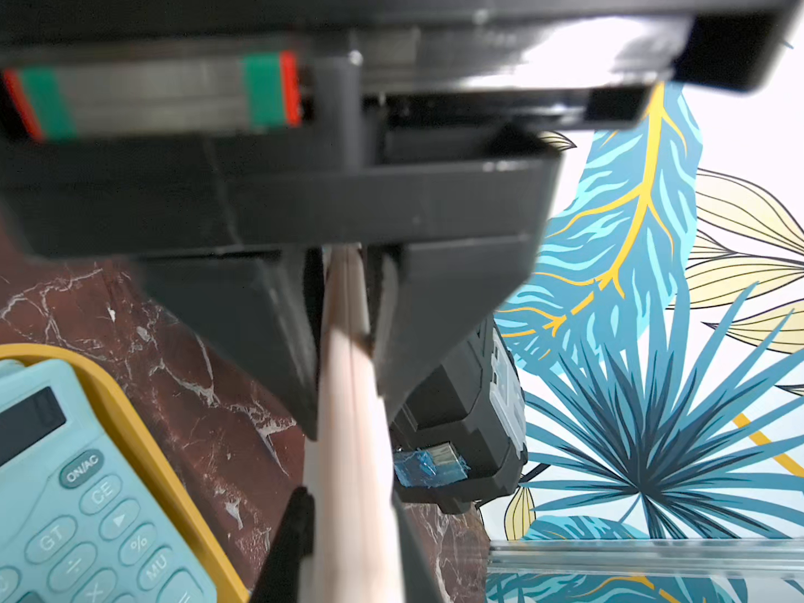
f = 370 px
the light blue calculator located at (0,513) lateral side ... left
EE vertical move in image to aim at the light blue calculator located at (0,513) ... down
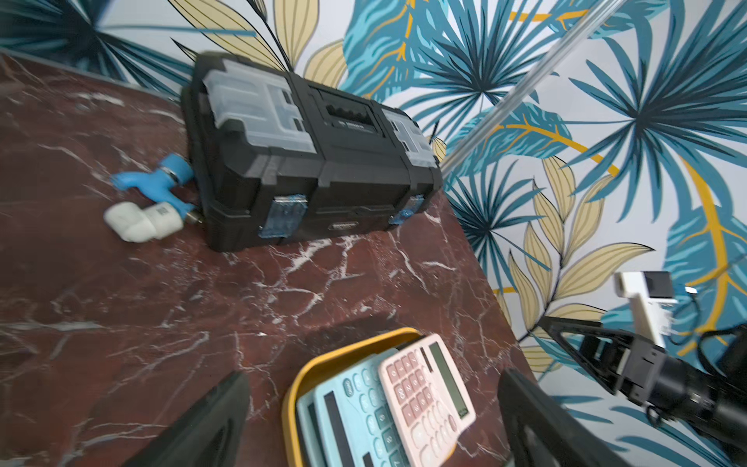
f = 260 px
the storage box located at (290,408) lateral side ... left
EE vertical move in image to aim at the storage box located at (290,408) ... down
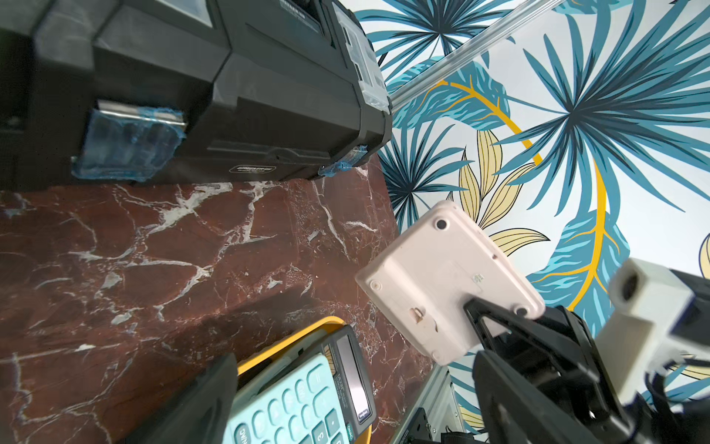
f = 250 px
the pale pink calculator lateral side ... right
